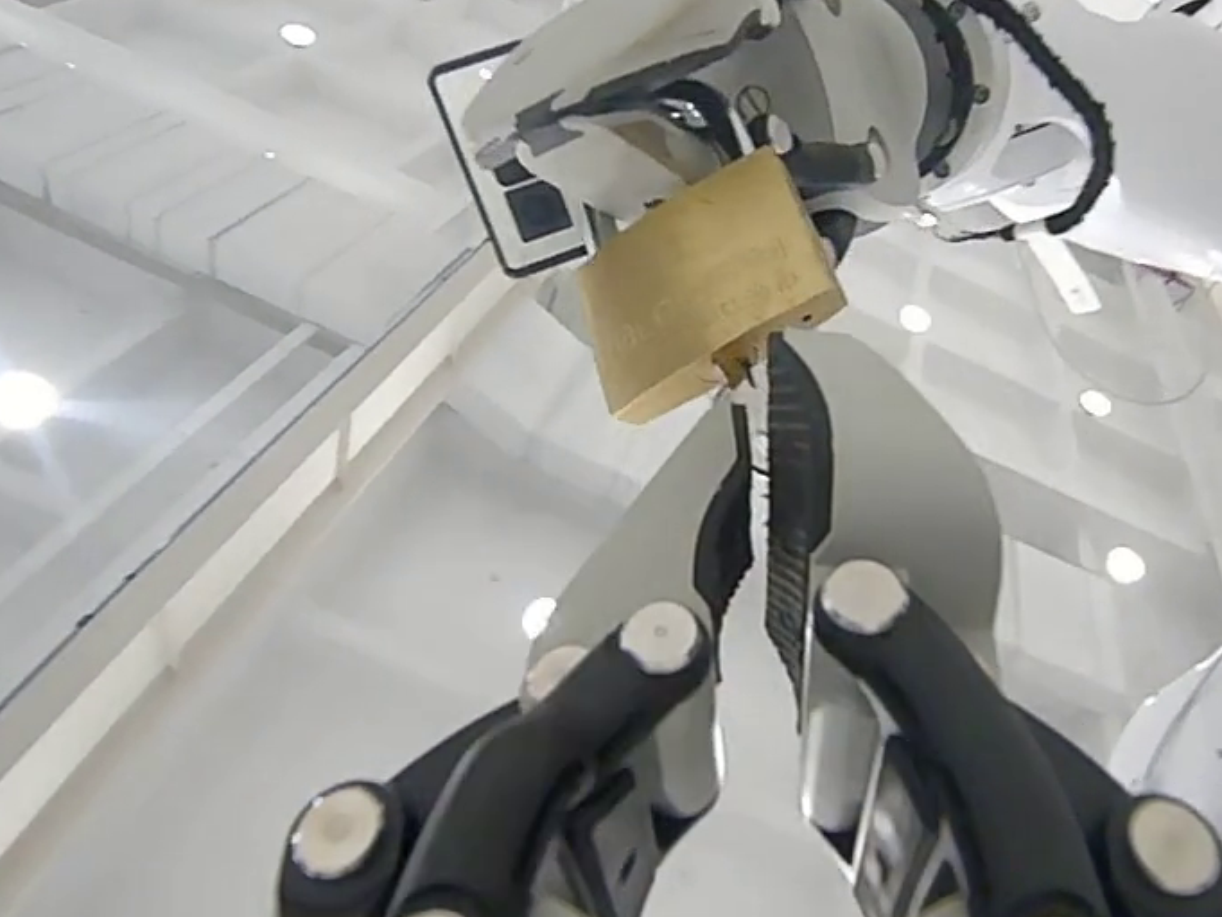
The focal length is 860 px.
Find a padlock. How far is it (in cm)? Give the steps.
Location: (711, 279)
Endpoints: (590, 343), (815, 231)
Span in the image = √((815 - 590)² + (343 - 231)²) = 251 px
Physical span ≈ 4.5 cm
Depth = focal length · physical span / span in the image = 860 · 4.5 / 251 = 15.4 cm
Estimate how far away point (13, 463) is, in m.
2.85
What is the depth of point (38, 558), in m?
2.69
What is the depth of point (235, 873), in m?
2.54
